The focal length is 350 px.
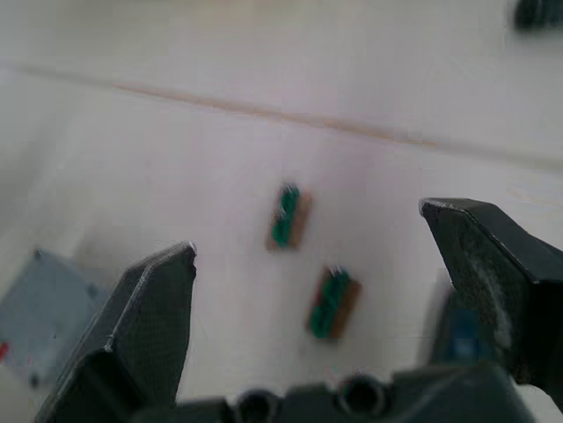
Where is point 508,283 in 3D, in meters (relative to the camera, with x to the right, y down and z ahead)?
(0.043, 0.014, 0.065)

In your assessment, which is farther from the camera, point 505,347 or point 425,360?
point 425,360

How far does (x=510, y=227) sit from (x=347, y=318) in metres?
0.161

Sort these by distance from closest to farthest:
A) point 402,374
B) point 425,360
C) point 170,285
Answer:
point 402,374 < point 170,285 < point 425,360

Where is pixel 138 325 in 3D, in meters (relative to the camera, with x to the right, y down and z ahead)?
(-0.028, 0.023, 0.067)

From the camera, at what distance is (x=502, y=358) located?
0.069 m

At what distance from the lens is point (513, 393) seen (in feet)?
0.152

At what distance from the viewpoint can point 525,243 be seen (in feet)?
0.216

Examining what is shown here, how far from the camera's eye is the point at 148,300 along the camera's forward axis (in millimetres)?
73

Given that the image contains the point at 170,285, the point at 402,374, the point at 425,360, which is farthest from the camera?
the point at 425,360

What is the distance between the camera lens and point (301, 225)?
9.85 inches

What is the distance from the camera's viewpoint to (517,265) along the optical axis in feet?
0.203

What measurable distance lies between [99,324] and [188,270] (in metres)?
0.036

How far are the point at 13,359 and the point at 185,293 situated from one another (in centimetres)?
17.8

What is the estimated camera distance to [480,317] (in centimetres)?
7.5

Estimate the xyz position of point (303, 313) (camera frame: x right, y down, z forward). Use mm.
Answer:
(14, 67, 225)

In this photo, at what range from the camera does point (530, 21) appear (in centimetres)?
27.5

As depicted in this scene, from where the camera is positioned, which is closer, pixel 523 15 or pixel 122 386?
pixel 122 386

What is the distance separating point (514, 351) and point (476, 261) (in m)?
0.019

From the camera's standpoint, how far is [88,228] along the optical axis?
0.280 m

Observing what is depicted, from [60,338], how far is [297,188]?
0.180 meters

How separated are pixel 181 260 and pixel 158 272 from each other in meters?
0.015

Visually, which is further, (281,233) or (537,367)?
(281,233)
